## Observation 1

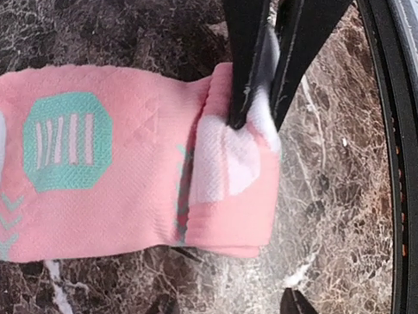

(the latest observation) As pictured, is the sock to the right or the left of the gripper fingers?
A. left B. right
A
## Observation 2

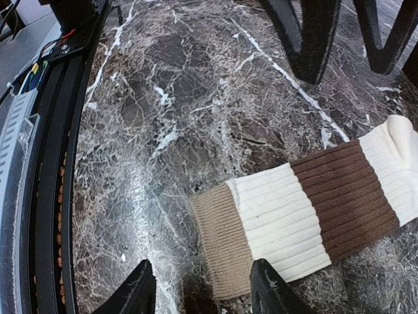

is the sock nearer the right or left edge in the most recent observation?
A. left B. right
B
